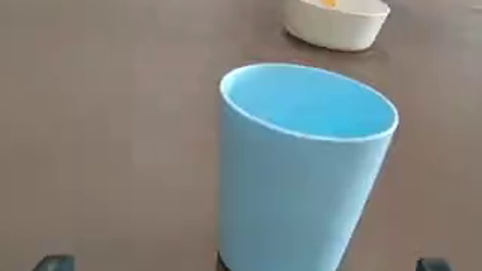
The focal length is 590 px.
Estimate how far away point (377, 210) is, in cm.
34.0
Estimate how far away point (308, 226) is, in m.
0.239
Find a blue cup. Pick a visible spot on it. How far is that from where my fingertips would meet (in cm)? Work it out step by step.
Where the fingertips would meet: pixel (248, 265), depth ≈ 15.6 cm
Blue cup: pixel (295, 214), depth ≈ 23.6 cm
Ahead = object depth - fingertip depth = 23.6 - 15.6 = 8.0 cm
Right of the fingertips ≈ 1.5 cm
Down from the fingertips ≈ 0.5 cm
Distance = √(ahead² + right² + down²) = √(8.0² + 1.5² + 0.5²) = 8.2 cm
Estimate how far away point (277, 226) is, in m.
0.240
